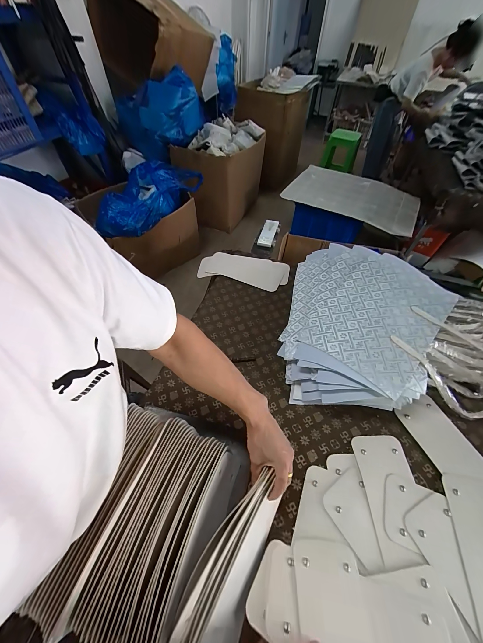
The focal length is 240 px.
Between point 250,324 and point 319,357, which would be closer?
point 319,357

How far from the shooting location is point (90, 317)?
23.3 centimetres

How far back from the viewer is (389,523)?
482mm

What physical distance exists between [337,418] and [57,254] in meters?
0.66

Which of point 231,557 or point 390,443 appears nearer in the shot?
point 231,557

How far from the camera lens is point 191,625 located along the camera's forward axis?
0.33 m

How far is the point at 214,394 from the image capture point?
1.382 feet

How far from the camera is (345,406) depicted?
63.3 centimetres

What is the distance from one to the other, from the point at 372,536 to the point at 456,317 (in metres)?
0.57

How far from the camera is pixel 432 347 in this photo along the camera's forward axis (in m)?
0.60

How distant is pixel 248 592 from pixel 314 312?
60.0 cm

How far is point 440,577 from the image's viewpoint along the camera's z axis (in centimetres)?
43.5

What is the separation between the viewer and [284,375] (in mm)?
686

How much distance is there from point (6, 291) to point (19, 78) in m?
2.07

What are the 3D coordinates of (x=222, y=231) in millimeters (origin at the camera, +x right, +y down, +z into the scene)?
(-181, -861, 2271)

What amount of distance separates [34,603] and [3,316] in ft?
1.48

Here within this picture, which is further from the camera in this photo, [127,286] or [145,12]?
[145,12]

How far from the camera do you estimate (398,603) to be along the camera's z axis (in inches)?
16.13

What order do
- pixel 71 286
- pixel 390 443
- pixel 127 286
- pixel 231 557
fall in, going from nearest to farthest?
pixel 71 286, pixel 127 286, pixel 231 557, pixel 390 443

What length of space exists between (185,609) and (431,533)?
47.6cm

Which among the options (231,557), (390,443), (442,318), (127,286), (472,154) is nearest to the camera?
(127,286)

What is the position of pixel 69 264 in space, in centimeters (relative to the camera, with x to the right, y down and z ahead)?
(-14.9, -5.0, 20.7)

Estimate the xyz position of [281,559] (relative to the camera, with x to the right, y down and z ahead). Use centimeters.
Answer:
(7.4, 43.6, 43.5)
